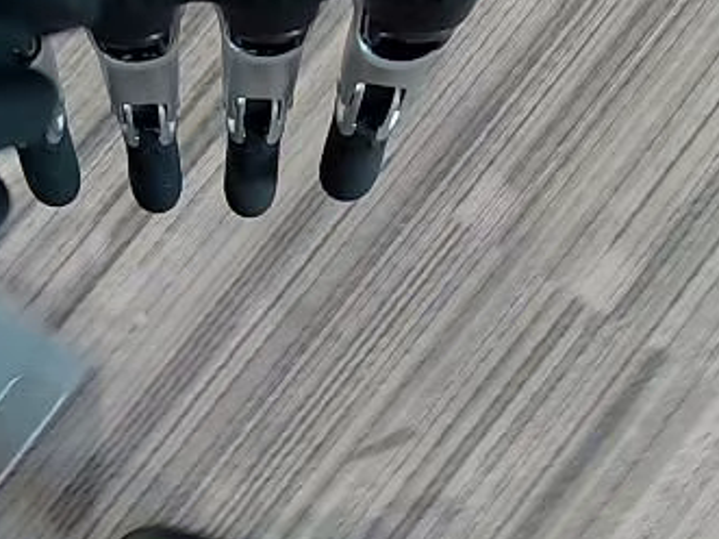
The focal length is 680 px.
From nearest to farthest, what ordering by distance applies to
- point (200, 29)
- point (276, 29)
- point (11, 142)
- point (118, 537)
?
1. point (11, 142)
2. point (276, 29)
3. point (118, 537)
4. point (200, 29)

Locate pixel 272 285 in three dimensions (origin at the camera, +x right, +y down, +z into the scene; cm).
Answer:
(-6.8, 1.2, 55.0)

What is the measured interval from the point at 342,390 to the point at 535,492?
159 mm

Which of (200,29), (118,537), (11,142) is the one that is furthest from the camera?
(200,29)

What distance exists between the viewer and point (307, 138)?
59.1 centimetres

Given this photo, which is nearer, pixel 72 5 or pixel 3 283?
pixel 72 5

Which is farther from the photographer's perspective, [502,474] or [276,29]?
[502,474]

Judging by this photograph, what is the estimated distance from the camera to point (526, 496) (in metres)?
0.535

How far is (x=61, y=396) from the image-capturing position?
47.6 centimetres

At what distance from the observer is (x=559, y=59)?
63.8cm

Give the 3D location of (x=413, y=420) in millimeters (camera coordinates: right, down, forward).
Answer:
(41, 115, 536)

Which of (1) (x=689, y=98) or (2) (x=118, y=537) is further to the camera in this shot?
(1) (x=689, y=98)

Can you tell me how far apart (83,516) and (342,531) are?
0.198 meters

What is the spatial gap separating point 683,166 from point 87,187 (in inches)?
18.56

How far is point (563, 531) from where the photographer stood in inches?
21.00

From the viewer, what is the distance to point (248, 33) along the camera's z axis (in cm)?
12.1

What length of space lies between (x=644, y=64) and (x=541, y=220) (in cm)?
15.6

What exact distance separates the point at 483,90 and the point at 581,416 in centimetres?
27.1

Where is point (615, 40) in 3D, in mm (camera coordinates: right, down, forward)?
(197, -180, 648)

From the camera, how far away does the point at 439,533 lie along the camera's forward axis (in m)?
0.516

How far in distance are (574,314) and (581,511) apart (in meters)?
0.148

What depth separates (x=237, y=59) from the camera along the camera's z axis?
14.2cm

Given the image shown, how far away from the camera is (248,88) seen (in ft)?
0.492
